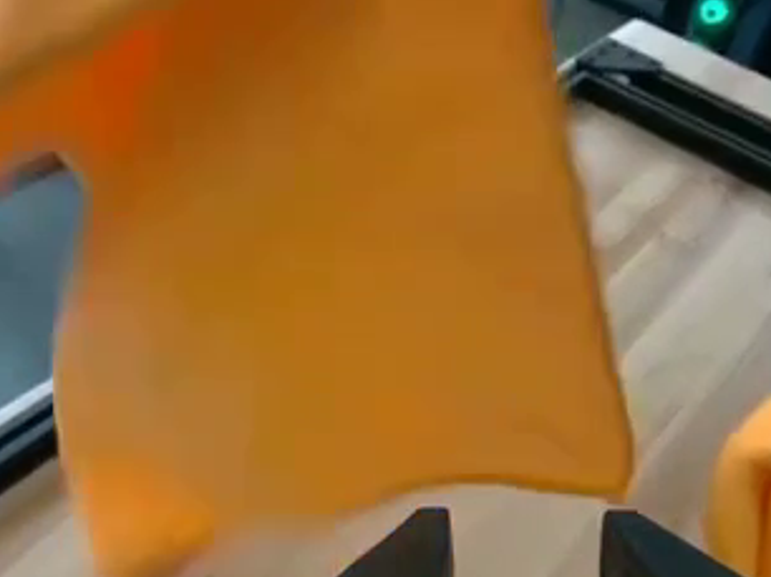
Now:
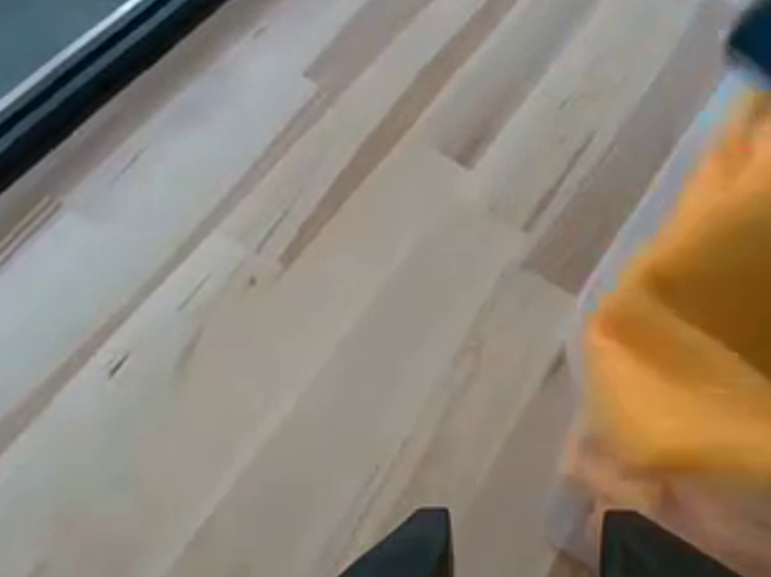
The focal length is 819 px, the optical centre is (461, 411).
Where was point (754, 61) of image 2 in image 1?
moved
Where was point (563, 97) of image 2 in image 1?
[653, 364]
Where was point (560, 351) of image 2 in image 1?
out of view
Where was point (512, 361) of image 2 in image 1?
out of view
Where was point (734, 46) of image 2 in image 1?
moved
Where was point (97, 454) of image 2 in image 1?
out of view
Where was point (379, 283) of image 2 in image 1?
[461, 529]
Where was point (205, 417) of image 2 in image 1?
out of view
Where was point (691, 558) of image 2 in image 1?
on the gripper
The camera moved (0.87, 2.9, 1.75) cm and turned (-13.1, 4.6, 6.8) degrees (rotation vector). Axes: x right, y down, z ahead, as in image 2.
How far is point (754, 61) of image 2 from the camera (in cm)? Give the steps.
Match in image 1: it moved, so can't triangulate
Depth by eye ≈ 22.5 cm
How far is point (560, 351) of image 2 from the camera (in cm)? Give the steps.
Match in image 1: out of view, so can't triangulate
Depth by eye ≈ 40.5 cm
